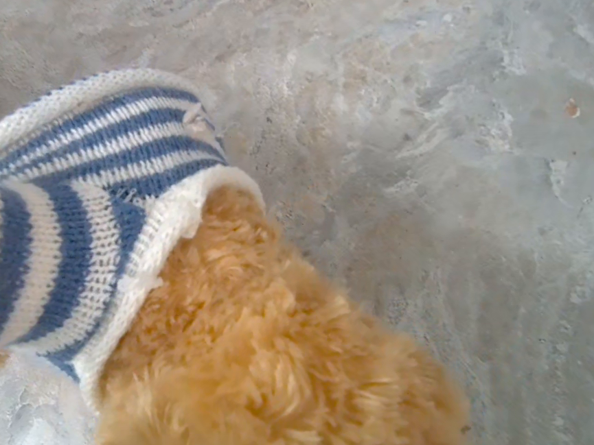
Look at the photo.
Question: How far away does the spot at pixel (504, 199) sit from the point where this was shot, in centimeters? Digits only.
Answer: 30.6

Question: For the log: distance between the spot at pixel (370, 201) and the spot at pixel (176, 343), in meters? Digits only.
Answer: 0.220

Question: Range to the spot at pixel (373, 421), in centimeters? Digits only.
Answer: 10.2

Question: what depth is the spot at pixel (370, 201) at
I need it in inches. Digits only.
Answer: 12.2

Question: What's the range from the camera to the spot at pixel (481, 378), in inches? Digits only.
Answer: 10.7

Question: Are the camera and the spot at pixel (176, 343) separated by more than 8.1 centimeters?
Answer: Yes.

